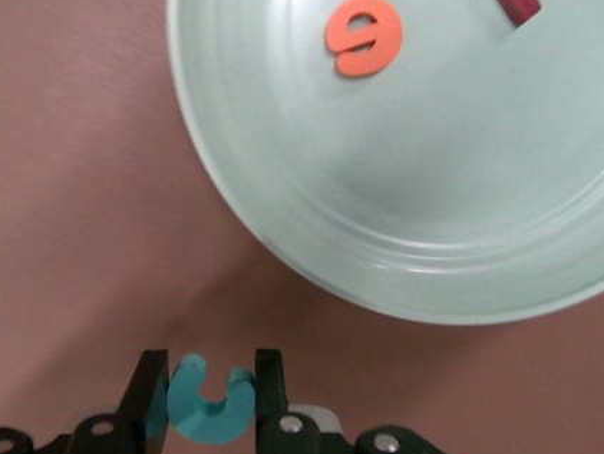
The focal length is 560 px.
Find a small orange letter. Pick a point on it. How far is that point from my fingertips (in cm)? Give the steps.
Where the fingertips would meet: pixel (209, 382), depth ≈ 16.4 cm
Small orange letter: pixel (365, 49), depth ≈ 18.9 cm
Forward = object depth − fingertip depth = 18.9 − 16.4 = 2.5 cm
Right of the fingertips ≈ 5.1 cm
Down from the fingertips ≈ -10.4 cm
Straight-line distance = √(forward² + right² + down²) = √(2.5² + 5.1² + (-10.4)²) = 11.8 cm
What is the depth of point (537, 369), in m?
0.215
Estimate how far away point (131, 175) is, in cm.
19.7
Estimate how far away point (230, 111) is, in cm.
18.0
